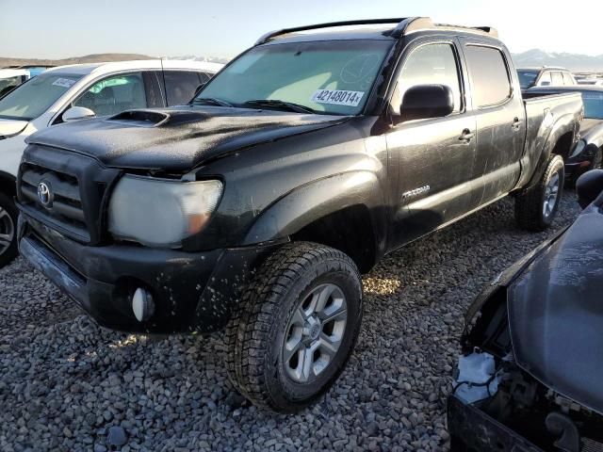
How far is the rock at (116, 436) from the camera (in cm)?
226.0
